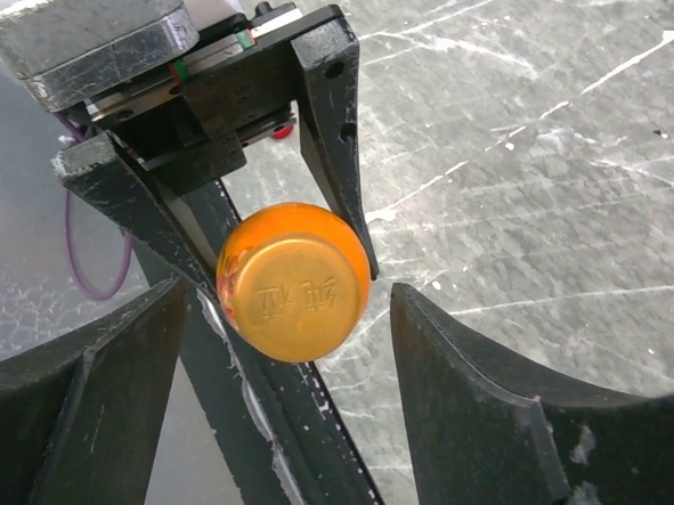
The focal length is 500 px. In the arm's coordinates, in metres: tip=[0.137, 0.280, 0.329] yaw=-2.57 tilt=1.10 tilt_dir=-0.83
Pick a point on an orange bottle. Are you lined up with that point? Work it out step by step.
Orange bottle: at (293, 265)
Going straight down, the gripper lands at: (286, 291)
Error right in the picture ≈ 0.002 m
Error up in the picture ≈ 0.008 m
Picture right, in the arm's axes = (cos(yaw), sin(yaw)) = (cos(-2.57), sin(-2.57)) = (-0.841, -0.541)
Picture up, in the arm's axes = (-sin(yaw), cos(yaw)) = (0.541, -0.841)
Move = error right · picture right + error up · picture up = 0.002 · (-0.841, -0.541) + 0.008 · (0.541, -0.841) = (0.003, -0.008) m
Target = tip + move = (0.137, 0.280) + (0.003, -0.008) = (0.140, 0.272) m
Distance to move = √(0.003² + (-0.008)²) = 0.009 m
Lined up (within 0.02 m)? 0.009 < 0.02, so yes
